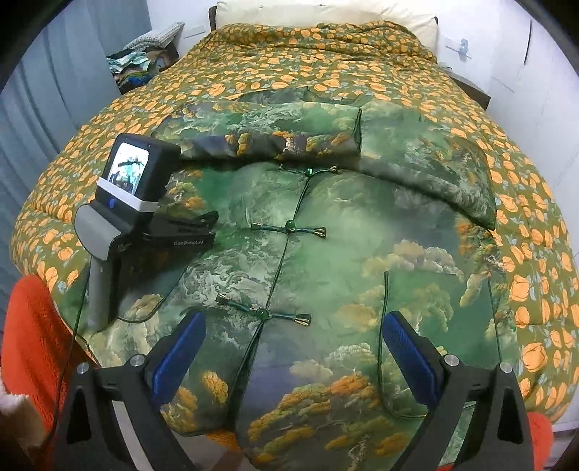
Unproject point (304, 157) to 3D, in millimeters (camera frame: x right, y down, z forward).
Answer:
(15, -119, 271)

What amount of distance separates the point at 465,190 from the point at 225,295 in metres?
0.313

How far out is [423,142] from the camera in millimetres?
270

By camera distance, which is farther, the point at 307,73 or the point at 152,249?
the point at 307,73

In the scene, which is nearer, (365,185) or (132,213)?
(132,213)

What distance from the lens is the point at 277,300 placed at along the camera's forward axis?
0.194m

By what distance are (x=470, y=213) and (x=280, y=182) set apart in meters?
0.260

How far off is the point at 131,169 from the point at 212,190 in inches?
5.50

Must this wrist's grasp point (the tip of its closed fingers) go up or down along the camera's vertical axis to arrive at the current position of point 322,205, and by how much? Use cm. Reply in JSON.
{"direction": "up", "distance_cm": 8.5}

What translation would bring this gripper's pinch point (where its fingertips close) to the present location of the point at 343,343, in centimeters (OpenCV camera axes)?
(4.1, 4.2, 4.1)

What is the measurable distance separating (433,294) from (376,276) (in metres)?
0.062

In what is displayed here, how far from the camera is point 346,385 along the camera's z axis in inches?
5.83

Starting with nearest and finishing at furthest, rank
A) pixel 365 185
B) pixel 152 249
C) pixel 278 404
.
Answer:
pixel 278 404 → pixel 152 249 → pixel 365 185

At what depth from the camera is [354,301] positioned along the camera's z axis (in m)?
0.189

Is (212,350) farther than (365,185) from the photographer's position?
No

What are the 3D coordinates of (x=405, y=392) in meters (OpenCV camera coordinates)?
(0.091, 0.116, 0.135)

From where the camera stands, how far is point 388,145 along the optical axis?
0.273m

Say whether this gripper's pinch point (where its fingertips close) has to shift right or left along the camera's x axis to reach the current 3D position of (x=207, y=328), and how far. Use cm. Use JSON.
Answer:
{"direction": "left", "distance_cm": 7.4}

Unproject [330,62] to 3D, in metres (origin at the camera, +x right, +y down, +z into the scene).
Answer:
(0.152, -0.760, 0.662)

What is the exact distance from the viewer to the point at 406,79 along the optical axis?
567mm

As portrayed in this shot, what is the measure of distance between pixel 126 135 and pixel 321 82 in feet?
1.834

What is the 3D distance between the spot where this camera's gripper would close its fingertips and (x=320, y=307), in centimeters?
6.5

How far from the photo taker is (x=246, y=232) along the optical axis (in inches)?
9.60

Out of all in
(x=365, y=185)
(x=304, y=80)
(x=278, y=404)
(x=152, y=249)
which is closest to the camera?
(x=278, y=404)

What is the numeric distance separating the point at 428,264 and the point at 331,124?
218mm

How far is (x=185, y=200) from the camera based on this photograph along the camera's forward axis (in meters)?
0.285

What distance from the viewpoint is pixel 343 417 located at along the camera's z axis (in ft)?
0.426
